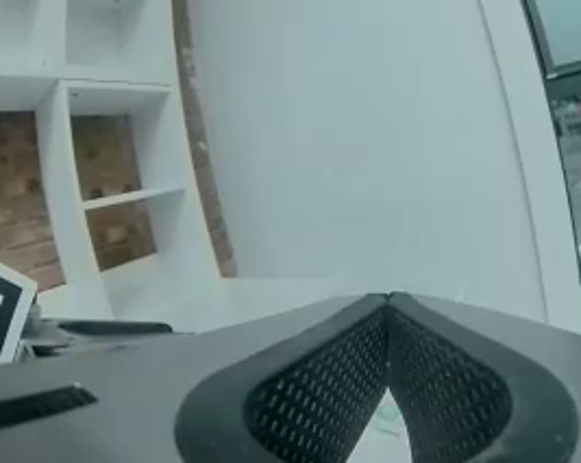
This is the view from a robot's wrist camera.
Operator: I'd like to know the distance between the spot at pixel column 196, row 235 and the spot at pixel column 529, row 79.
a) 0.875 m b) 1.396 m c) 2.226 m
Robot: a
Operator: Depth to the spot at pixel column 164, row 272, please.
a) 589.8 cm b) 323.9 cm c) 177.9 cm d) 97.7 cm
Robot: d
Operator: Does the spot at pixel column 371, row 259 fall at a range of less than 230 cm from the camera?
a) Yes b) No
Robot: a
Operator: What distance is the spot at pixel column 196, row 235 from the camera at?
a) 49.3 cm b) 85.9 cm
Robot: b
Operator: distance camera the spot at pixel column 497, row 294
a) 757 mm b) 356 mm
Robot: a
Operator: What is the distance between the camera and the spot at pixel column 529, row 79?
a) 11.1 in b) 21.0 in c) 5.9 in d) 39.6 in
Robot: b
